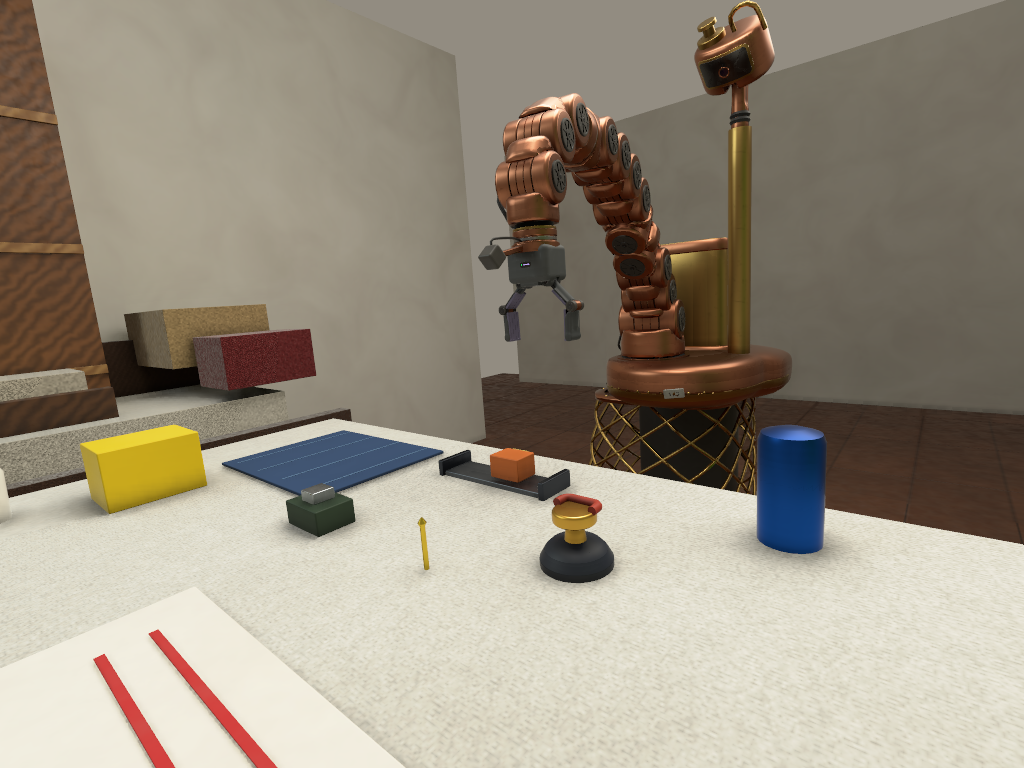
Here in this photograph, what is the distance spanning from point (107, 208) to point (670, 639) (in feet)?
8.252

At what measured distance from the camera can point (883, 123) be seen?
3596 mm

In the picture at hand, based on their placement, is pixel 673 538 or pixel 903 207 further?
pixel 903 207

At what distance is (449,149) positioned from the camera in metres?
3.342

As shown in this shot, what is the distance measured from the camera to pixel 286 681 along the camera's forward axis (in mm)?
393

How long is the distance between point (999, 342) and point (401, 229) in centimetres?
400.8

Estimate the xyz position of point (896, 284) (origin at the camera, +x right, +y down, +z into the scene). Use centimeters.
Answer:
(280.4, -72.6, 370.4)

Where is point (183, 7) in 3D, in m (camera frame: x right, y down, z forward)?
(-1.400, -1.604, 2.164)

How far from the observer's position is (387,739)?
341 millimetres

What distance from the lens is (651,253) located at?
3.687 ft

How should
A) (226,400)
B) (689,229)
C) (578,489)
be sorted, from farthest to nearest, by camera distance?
(689,229) > (226,400) > (578,489)

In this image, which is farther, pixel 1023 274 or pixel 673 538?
pixel 1023 274

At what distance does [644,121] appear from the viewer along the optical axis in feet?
15.346

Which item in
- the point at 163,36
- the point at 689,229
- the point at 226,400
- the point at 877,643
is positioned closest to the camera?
the point at 877,643

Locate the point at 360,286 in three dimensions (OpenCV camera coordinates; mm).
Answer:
(-862, -555, 2891)

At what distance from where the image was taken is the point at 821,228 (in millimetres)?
3940

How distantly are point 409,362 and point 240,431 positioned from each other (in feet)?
5.298

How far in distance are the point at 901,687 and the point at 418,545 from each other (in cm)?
46.4

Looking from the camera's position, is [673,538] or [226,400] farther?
[226,400]

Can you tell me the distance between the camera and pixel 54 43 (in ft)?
6.115

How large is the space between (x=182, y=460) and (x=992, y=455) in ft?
11.969

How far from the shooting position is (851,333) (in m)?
3.932

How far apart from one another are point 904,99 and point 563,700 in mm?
4667
